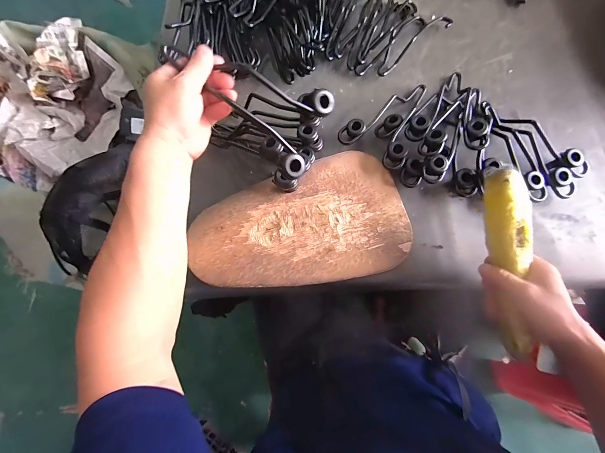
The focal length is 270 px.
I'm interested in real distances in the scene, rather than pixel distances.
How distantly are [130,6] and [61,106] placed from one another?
4.807 ft

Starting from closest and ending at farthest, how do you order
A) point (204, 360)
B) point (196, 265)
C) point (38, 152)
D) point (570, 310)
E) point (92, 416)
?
point (92, 416) < point (570, 310) < point (196, 265) < point (38, 152) < point (204, 360)

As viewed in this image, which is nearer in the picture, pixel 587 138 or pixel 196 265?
pixel 196 265

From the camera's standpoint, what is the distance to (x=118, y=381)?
23.2 centimetres

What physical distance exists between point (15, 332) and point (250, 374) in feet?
3.886

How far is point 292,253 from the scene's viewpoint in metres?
0.430

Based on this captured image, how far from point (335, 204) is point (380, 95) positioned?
24.7 centimetres

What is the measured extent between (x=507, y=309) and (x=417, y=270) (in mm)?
126

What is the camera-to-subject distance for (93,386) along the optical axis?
226 mm

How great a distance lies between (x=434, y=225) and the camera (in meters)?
0.453

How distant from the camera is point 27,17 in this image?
1.692m

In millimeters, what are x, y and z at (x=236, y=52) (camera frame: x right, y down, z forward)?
(-124, -328, 514)

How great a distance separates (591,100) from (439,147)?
0.358 metres

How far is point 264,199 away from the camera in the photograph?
45.7 centimetres

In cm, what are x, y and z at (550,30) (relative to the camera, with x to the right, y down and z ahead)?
(50.8, -40.2, 56.0)

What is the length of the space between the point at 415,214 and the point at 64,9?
2505 millimetres

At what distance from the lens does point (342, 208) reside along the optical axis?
17.80 inches

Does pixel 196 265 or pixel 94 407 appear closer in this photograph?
pixel 94 407

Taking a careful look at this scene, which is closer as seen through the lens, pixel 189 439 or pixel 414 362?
pixel 189 439

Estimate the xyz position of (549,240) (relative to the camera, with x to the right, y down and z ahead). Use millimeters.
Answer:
(396, 23, 438)

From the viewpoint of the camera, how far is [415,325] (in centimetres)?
56.6

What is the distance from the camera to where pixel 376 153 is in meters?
0.489

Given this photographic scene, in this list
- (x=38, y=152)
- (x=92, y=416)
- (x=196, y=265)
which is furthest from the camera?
(x=38, y=152)
